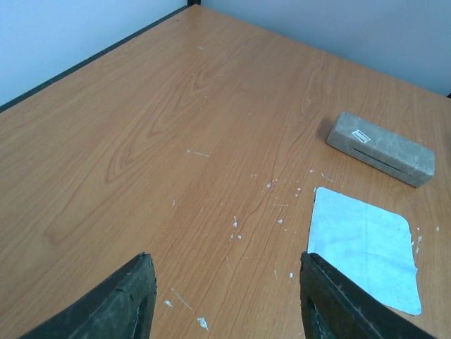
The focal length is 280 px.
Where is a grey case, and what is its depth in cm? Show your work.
Pixel: (380, 150)
Edges: (333, 126), (434, 174)
Apparent span = √((434 - 333)² + (174 - 126)²) = 112 px
Physical span ≈ 16.2 cm
Distance = focal length · physical span / apparent span = 280 · 16.2 / 112 = 40.5 cm
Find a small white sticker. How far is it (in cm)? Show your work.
Pixel: (360, 136)
Edges: (353, 130), (367, 141)
Apparent span = √((367 - 353)² + (141 - 130)²) = 18 px
Physical span ≈ 2.7 cm
Distance = focal length · physical span / apparent span = 280 · 2.7 / 18 = 42.0 cm
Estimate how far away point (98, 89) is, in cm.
45.4
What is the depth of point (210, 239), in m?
0.318
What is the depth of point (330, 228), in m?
0.355
